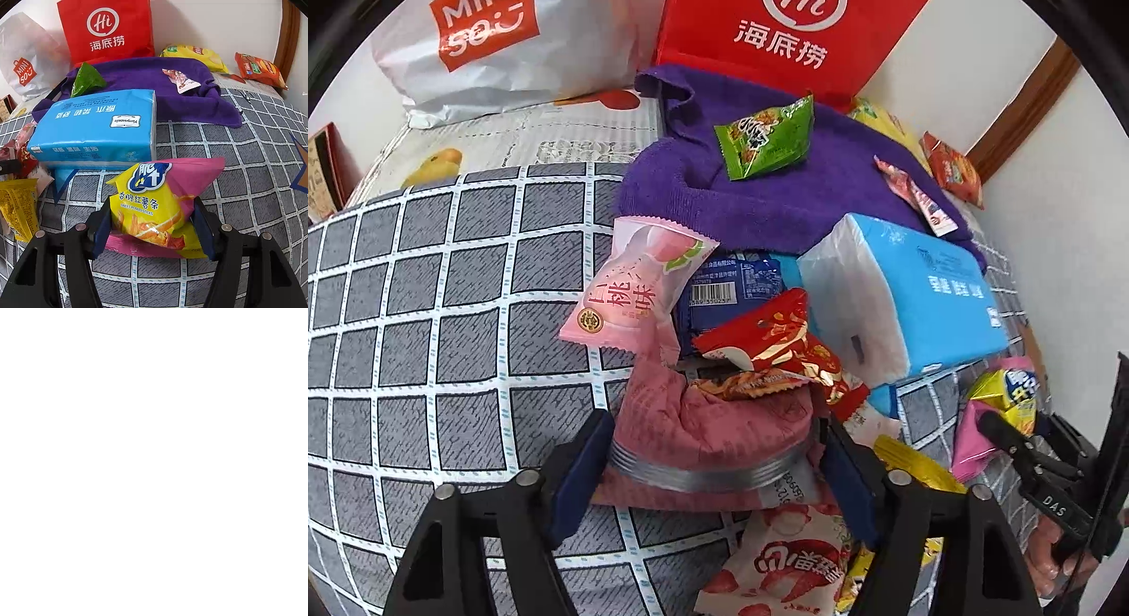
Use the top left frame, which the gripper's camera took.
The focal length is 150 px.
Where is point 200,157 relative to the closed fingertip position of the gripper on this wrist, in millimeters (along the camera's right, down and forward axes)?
(54, -39, 41)

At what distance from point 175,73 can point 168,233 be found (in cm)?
27.0

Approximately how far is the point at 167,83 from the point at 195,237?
268 mm

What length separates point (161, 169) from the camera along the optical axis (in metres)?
0.091

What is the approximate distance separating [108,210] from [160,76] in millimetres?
289

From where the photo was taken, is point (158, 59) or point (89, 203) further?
point (158, 59)

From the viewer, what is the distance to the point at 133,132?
0.398 ft

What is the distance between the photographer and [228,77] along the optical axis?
12.28 inches

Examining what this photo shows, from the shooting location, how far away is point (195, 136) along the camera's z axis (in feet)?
0.613

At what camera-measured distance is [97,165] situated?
0.152 metres

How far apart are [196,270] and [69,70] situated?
1.695 ft

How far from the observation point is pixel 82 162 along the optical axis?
0.484 ft

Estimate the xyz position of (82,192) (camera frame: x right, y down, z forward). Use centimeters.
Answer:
(-8.2, 4.3, 14.8)

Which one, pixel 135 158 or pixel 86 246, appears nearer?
pixel 86 246

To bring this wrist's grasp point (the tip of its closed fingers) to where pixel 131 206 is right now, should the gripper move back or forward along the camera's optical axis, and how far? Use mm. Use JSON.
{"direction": "back", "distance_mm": 42}

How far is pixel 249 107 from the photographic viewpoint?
222 mm

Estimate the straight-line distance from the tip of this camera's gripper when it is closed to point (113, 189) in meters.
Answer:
0.049

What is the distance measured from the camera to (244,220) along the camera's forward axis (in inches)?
4.68

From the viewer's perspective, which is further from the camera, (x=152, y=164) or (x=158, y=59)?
(x=158, y=59)

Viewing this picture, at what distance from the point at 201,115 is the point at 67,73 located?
1.145 feet

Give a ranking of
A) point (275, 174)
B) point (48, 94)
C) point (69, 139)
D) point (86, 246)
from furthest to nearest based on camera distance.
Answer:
point (48, 94), point (275, 174), point (69, 139), point (86, 246)

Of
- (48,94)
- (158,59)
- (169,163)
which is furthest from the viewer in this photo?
(158,59)

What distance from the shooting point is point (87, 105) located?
0.146 m

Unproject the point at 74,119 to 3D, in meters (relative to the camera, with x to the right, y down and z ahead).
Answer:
(-0.083, -0.037, 0.135)

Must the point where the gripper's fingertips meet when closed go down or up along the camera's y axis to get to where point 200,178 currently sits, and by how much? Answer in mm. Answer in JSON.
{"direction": "up", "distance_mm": 27}

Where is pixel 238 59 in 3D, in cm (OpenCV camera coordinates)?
(26.0, -29.6, 32.6)

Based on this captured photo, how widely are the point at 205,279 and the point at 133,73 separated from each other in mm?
384
